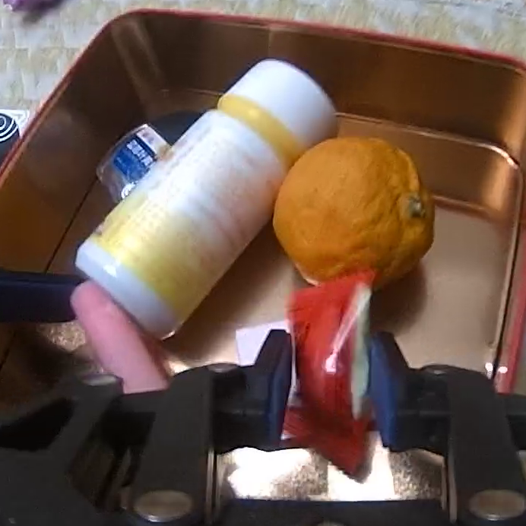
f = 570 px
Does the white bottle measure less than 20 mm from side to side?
no
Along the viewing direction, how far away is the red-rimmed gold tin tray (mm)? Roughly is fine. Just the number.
221
